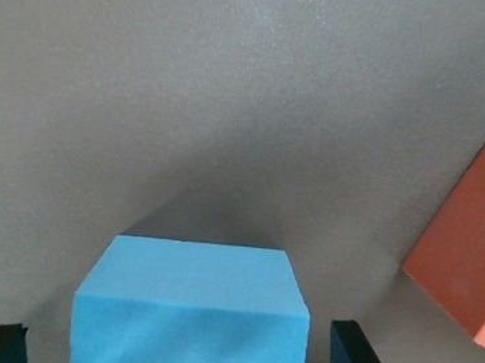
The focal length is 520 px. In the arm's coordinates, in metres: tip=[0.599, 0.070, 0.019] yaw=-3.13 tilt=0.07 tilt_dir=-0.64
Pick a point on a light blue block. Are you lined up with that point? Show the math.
Light blue block: at (190, 331)
Spot straight below the gripper: (178, 331)
Error right in the picture ≈ 0.007 m
Error up in the picture ≈ 0.016 m
Picture right, in the arm's axes = (cos(yaw), sin(yaw)) = (cos(-3.13), sin(-3.13)) = (-1.000, -0.012)
Picture up, in the arm's axes = (-sin(yaw), cos(yaw)) = (0.012, -1.000)
Move = error right × picture right + error up × picture up = 0.007 × (-1.000, -0.012) + 0.016 × (0.012, -1.000) = (-0.007, -0.016) m
New position = tip + move = (0.599, 0.070) + (-0.007, -0.016) = (0.592, 0.054) m
Distance to move = √((-0.007)² + (-0.016)²) = 0.017 m
Lined up (within 0.02 m)? 0.017 < 0.02, so yes
